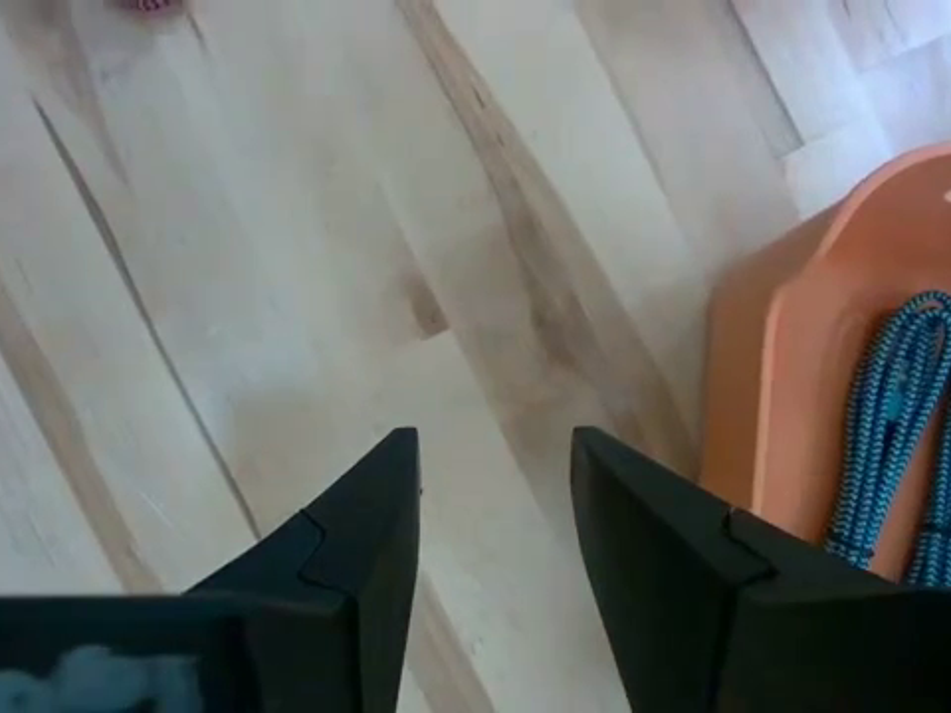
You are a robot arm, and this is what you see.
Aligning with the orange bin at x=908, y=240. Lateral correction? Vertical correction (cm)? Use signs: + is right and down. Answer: +14.1, -1.6
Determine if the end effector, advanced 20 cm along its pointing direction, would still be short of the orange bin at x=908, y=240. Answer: Nope
